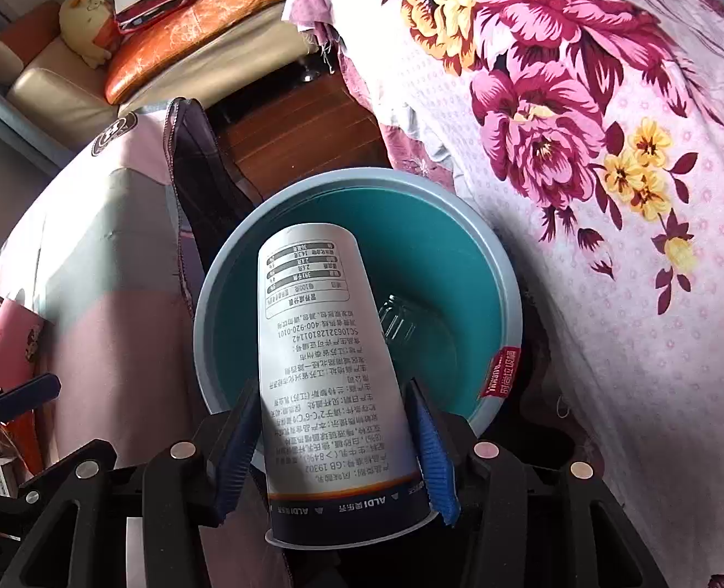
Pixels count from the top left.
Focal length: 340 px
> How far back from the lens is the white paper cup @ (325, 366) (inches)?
Around 3.8 inches
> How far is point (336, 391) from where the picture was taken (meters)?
Around 0.093 meters
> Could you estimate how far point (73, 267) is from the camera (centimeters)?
Around 23.2 centimeters
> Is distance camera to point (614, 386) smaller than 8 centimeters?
No
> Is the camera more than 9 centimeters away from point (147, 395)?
Yes
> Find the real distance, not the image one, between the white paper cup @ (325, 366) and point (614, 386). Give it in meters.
Around 0.211 meters
